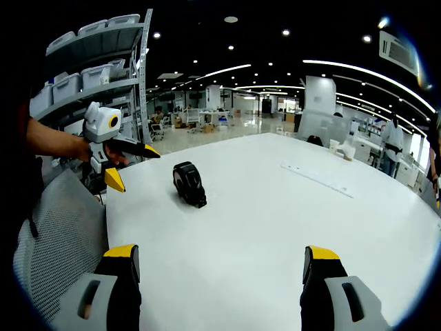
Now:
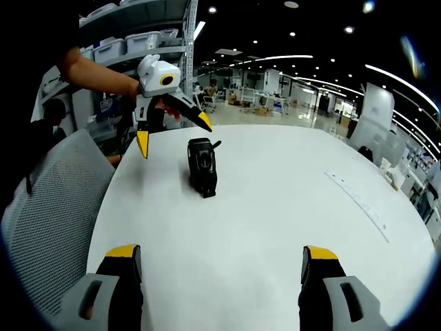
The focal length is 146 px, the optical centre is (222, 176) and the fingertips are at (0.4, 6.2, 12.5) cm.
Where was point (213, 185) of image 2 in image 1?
[203, 196]
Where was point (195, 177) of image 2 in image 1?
[188, 193]
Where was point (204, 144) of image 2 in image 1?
[190, 166]
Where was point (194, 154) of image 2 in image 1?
[184, 175]
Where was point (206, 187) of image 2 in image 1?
[199, 199]
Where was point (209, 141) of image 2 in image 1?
[191, 163]
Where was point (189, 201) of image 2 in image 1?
[187, 213]
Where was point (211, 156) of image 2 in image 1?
[197, 174]
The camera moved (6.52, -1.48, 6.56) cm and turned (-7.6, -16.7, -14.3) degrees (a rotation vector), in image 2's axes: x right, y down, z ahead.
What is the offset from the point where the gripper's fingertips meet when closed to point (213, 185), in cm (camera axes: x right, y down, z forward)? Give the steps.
Match in image 1: (203, 196)
Lens distortion: small
Without the rotation = (203, 196) rotated by (7.6, 16.7, 14.3) degrees = (244, 177)
Disparity in x = 244 - 213 = 31 px
Pixels from centre = 244 - 222 = 22 px
Depth = (focal length · move right - pixels from centre · move ahead) / disparity = (146 · 6.52 - 22 · 6.56) / 31 = (951.92 - 144.32) / 31 = 807.6 / 31 = 26.1 cm
Right of the camera = (x - centre x) · depth / focal length = (213 - 222) · 26.1 / 146 = -1.6 cm
Down from the camera = (y - centre y) · depth / focal length = (185 - 176) · 26.1 / 146 = 1.6 cm
Offset = (right, down, depth) - fingertips = (-1.6, 1.6, 26.1) - (0.4, 6.2, 12.5) = (-2.0, -4.6, 13.6) cm
Between the fingers? no
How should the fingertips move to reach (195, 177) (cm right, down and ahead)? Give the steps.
Match in image 1: (188, 193)
Lens distortion: small
Without the rotation = (188, 193) rotated by (7.6, 16.7, 14.3) degrees = (230, 170)
Disparity in x = 230 - 195 = 35 px
Pixels from centre = 230 - 222 = 8 px
Depth = (focal length · move right - pixels from centre · move ahead) / disparity = (146 · 6.52 - 8 · 6.56) / 35 = (951.92 - 52.48) / 35 = 899.44 / 35 = 25.7 cm
Right of the camera = (x - centre x) · depth / focal length = (195 - 222) · 25.7 / 146 = -4.8 cm
Down from the camera = (y - centre y) · depth / focal length = (177 - 176) · 25.7 / 146 = 0.2 cm
Offset = (right, down, depth) - fingertips = (-4.8, 0.2, 25.7) - (0.4, 6.2, 12.5) = (-5.2, -6.0, 13.2) cm
Between the fingers? no
